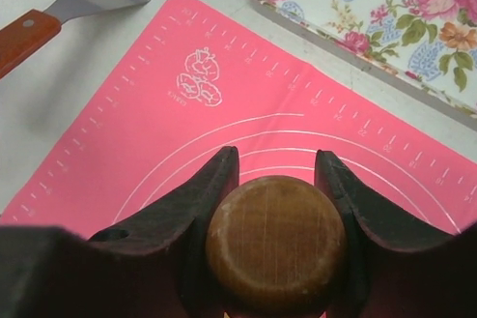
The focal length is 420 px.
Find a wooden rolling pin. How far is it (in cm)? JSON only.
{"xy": [274, 242], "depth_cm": 7.6}
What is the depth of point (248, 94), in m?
0.296
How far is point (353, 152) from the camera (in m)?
0.274
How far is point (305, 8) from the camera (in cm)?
30.4
